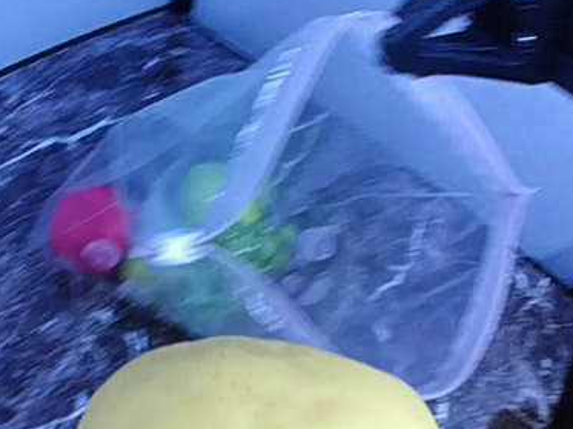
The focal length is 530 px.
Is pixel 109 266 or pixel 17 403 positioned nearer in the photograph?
pixel 17 403

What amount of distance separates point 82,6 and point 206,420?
68.7 centimetres

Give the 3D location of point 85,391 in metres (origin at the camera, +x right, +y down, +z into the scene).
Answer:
(-0.148, 0.131, 0.355)

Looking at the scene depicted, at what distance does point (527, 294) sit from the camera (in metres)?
0.56

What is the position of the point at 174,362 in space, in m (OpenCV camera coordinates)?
(-0.018, 0.024, 0.083)

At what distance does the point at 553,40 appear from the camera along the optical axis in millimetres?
195

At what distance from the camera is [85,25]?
653 mm

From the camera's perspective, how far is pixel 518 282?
56.7 cm

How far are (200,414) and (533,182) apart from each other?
65.0 cm

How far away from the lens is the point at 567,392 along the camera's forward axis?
47.9cm

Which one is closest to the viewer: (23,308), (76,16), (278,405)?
(278,405)

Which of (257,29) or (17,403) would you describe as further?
(257,29)

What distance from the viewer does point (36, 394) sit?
13.44 inches

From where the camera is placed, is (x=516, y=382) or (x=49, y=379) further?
(x=516, y=382)

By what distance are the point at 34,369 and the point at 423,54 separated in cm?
33.9

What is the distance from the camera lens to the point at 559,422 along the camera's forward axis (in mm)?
452

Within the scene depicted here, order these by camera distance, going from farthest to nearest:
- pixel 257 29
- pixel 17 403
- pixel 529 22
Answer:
pixel 257 29, pixel 17 403, pixel 529 22

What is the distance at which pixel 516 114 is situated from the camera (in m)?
0.60

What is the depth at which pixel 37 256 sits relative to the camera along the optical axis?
0.41 m

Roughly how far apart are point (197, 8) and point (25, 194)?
0.47 meters

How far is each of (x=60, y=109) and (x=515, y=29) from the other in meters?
0.48

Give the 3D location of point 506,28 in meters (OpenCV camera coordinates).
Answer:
(0.092, -0.077, 0.199)

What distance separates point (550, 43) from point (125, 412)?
0.21m
